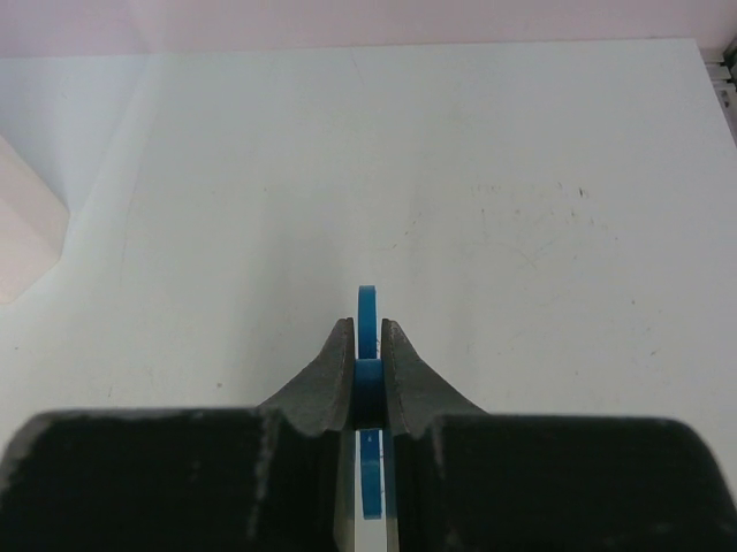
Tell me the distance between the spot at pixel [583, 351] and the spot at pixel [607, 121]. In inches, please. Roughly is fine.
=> 11 in
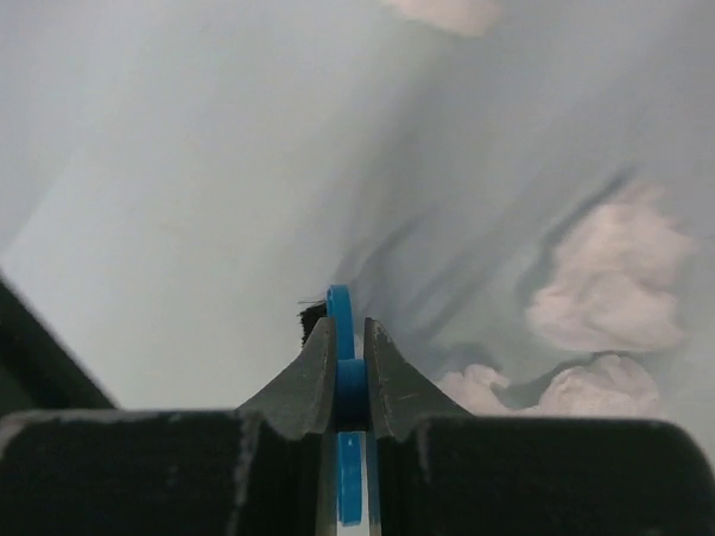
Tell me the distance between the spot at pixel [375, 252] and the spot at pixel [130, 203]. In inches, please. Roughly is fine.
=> 6 in
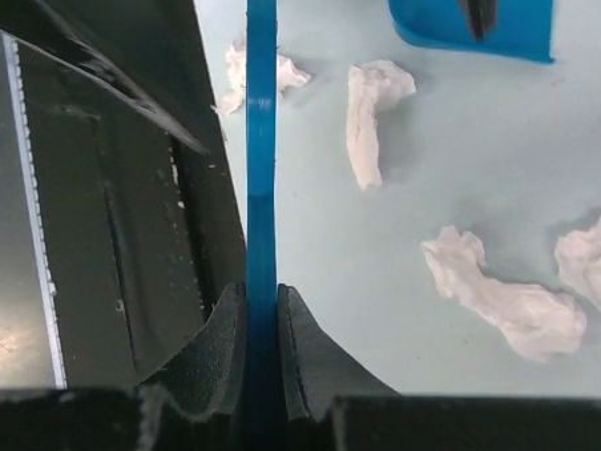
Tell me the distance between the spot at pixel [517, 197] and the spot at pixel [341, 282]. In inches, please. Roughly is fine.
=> 5 in
